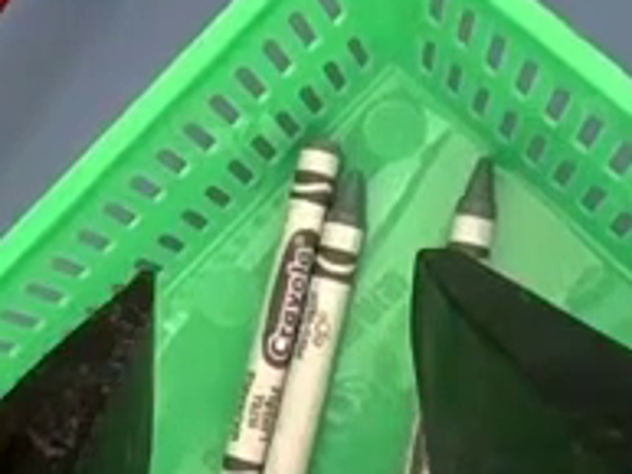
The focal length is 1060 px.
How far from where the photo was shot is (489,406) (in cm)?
8.5

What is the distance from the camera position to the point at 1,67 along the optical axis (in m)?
0.25

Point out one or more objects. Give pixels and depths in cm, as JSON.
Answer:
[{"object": "green basket", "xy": [545, 142], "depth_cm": 20.5}]

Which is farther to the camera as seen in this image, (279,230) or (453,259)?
(279,230)

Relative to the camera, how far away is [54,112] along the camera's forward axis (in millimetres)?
250

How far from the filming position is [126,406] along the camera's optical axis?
0.08 metres

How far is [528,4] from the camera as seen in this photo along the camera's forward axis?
0.18 metres

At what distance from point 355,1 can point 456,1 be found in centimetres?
2.4

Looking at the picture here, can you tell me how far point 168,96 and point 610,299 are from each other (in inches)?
3.90

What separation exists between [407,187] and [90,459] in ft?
0.54

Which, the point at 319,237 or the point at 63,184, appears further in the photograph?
the point at 319,237

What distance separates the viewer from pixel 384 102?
9.18 inches

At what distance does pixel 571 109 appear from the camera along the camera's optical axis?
7.30 inches

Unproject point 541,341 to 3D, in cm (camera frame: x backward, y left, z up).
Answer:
(-8.6, -1.7, -0.8)

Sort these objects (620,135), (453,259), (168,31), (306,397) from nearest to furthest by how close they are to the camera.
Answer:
1. (453,259)
2. (620,135)
3. (306,397)
4. (168,31)

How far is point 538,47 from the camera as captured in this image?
17.8 cm

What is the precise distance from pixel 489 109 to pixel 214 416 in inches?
3.40

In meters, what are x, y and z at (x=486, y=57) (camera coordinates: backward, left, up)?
(-0.196, -0.030, 0.033)
